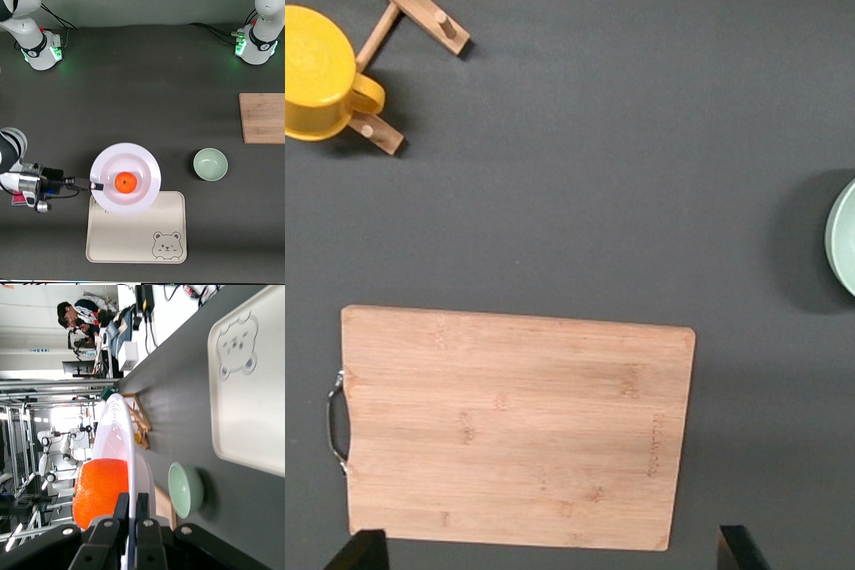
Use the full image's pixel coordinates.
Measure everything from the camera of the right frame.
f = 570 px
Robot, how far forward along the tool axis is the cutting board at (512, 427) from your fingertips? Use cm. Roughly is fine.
About 39 centimetres along the axis.
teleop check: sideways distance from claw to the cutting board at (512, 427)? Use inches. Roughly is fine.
From here, 3 inches to the left.
